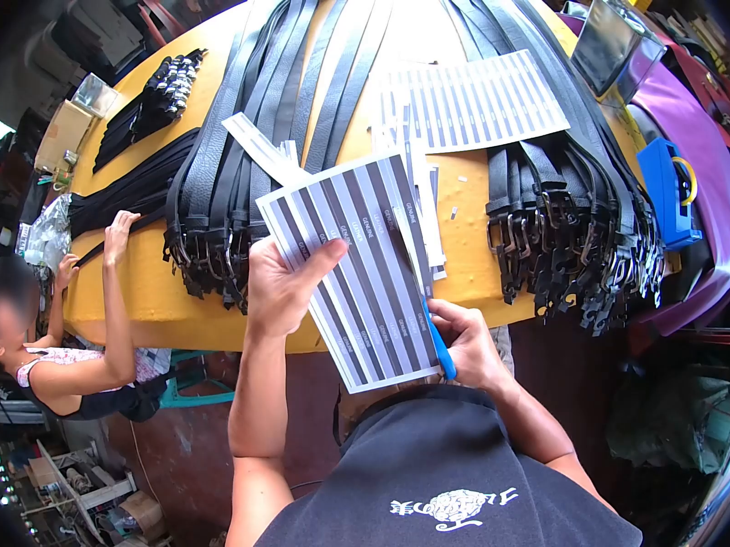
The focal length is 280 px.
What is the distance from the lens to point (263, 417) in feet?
0.90

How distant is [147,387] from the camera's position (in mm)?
640

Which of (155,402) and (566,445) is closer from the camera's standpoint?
(566,445)

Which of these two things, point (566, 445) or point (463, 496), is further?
point (566, 445)

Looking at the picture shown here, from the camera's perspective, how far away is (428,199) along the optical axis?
40.3 cm

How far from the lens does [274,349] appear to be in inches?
9.94

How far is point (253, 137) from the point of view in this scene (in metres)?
0.43

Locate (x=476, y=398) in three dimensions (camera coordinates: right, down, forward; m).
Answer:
(0.188, 0.213, 0.418)

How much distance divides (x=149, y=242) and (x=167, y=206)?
217 millimetres

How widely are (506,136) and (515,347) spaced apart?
1.03m

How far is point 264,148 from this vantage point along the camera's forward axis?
43.8 centimetres

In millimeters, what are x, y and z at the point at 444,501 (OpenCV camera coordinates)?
(79, 233, 208)

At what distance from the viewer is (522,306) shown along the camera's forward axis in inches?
15.02

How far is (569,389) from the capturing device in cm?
109.3

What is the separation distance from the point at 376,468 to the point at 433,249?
0.31 m

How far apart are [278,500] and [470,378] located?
0.24 m

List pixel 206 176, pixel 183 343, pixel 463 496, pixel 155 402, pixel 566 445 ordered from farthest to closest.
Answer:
pixel 155 402
pixel 183 343
pixel 206 176
pixel 566 445
pixel 463 496

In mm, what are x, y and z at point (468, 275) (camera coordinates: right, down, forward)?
(145, 2, 379)

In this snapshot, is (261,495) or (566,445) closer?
(261,495)

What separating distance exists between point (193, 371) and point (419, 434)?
1477mm

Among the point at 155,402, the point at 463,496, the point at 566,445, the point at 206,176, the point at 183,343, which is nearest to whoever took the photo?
the point at 463,496

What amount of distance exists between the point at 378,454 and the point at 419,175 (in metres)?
0.41

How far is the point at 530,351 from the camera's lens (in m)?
1.08
